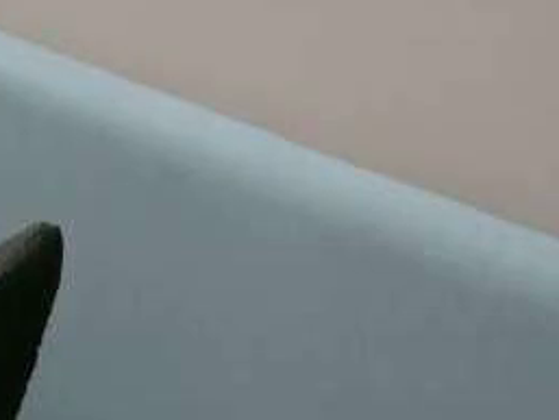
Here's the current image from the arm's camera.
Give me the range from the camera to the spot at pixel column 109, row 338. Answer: It's 0.911m away.
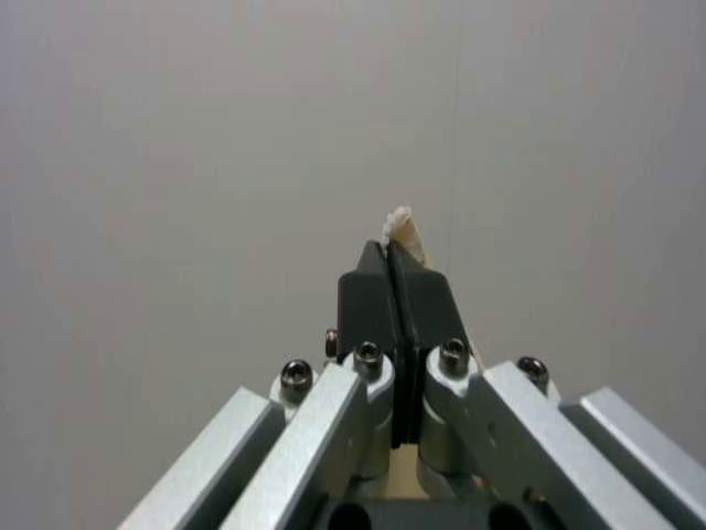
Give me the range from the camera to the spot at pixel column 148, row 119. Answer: It's 0.708m away.
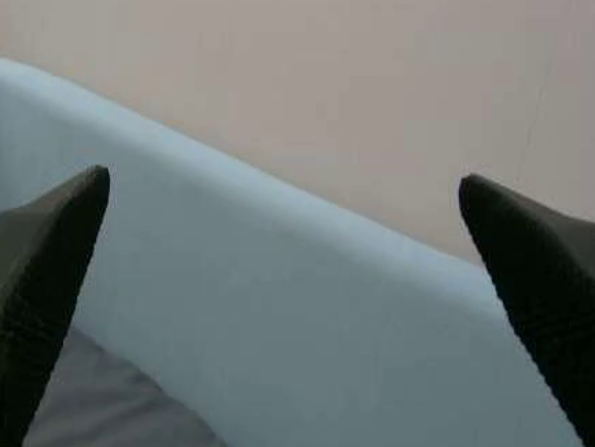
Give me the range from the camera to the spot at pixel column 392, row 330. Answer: It's 0.753m away.
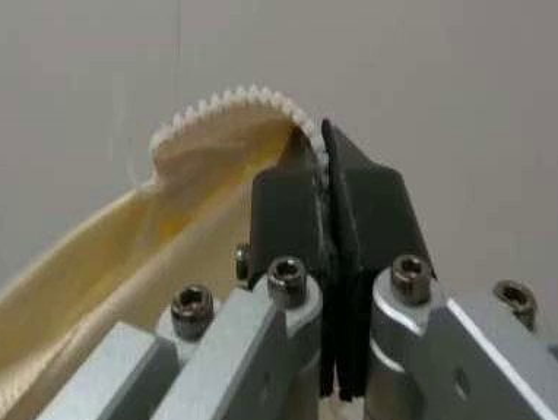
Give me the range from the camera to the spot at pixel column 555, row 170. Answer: It's 0.619m away.
